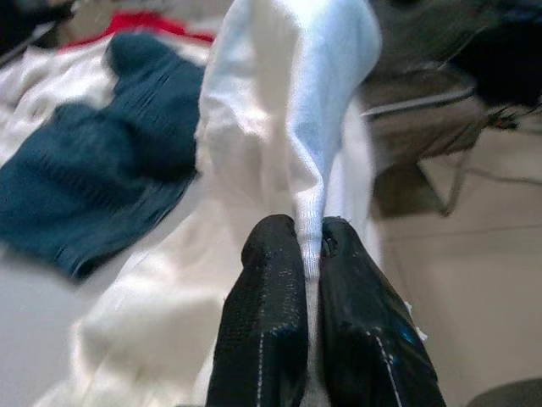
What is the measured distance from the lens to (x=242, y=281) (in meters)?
0.068

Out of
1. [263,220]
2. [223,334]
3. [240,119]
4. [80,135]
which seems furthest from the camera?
[80,135]

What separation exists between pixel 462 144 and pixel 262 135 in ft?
3.261

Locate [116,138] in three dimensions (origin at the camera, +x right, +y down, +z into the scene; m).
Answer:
(-0.158, -0.070, 0.345)

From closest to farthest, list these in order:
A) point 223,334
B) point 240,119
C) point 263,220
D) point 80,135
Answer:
point 223,334 → point 263,220 → point 240,119 → point 80,135

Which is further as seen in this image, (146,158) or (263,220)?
(146,158)

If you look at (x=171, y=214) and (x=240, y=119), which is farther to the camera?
(x=171, y=214)

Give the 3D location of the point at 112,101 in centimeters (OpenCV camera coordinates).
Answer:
(-17.1, -11.4, 36.3)

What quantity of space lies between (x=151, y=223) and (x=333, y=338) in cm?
32.9

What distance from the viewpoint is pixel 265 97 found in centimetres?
12.1

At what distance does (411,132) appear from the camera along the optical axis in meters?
0.899

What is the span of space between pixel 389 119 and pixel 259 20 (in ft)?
2.798

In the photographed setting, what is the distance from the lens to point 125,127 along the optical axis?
34.7 centimetres

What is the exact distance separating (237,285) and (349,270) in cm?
2.3

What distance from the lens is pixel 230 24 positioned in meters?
0.135

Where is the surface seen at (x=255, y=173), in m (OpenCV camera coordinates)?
(-0.006, -0.013, 0.128)

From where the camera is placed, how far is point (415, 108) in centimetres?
89.5

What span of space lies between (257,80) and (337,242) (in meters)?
0.076

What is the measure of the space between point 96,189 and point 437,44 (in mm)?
935

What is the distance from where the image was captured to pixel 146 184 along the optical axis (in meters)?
0.371

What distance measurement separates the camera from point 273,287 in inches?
2.49

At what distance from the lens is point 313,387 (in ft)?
0.216

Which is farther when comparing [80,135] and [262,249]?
[80,135]
